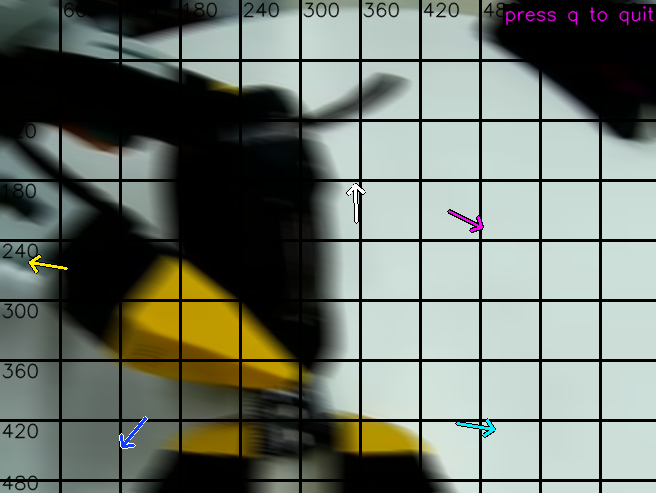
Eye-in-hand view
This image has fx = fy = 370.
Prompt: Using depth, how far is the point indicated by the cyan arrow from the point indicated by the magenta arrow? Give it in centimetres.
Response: 10.1 cm

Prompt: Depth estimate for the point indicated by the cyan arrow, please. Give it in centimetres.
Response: 12.5 cm

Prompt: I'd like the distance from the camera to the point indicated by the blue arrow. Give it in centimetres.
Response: 11.4 cm

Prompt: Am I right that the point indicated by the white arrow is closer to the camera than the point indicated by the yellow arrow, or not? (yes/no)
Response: no

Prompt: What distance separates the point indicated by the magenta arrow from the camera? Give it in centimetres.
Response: 18.2 cm

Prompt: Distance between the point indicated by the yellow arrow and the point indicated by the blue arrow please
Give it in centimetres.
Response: 9.1 cm

